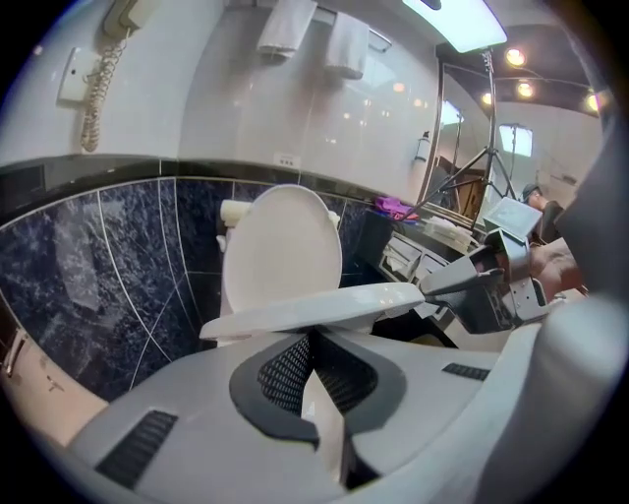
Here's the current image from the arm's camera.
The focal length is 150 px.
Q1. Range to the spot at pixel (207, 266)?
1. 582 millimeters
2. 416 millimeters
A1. 1.

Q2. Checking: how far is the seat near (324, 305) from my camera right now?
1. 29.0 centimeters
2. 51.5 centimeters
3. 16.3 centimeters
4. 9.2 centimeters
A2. 4.

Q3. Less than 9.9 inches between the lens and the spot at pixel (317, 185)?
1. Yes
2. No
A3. 2.

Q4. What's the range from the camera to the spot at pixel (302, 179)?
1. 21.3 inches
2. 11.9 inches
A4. 1.

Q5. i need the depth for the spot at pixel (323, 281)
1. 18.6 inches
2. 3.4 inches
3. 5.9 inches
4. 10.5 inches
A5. 1.

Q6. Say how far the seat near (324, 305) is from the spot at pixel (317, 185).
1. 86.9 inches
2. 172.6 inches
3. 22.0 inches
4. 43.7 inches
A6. 3.

